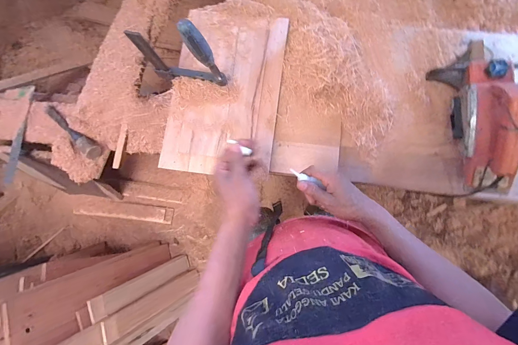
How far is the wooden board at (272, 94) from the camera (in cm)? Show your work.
Endpoints: (280, 18), (261, 166)
Real size ≈ 34.2 cm
Size in the image = √((280 − 261)² + (166 − 18)²) = 149 px
Focal length ≈ 270 px
Distance = focal length × real size / size in the image = 270 × 34.2 / 149 = 62.0 cm
